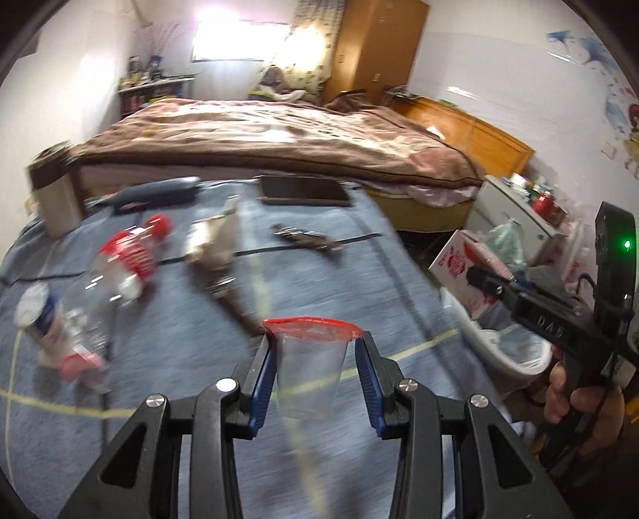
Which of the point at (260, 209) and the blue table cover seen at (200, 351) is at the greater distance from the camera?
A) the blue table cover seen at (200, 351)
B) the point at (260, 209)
B
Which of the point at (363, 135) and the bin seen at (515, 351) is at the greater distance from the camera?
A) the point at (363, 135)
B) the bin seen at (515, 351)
A
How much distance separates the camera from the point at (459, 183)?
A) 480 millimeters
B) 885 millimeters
B
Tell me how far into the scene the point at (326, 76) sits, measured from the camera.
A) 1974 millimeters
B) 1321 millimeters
A
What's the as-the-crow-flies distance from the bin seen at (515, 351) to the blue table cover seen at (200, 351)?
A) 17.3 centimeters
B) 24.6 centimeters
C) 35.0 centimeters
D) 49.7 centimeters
D
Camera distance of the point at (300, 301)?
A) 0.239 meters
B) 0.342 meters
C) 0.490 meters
A
